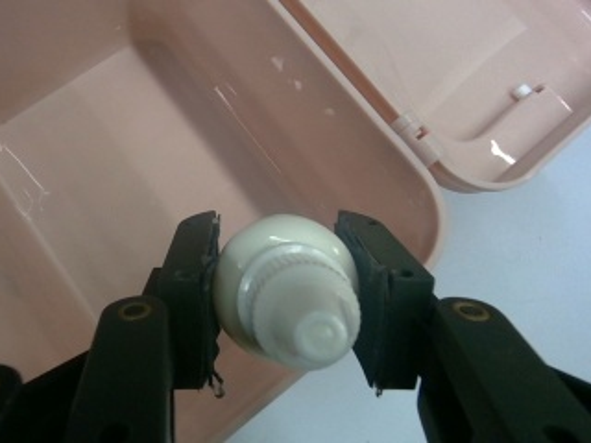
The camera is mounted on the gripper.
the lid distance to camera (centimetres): 18.3
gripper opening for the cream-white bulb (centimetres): 2.8
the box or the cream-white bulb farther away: box
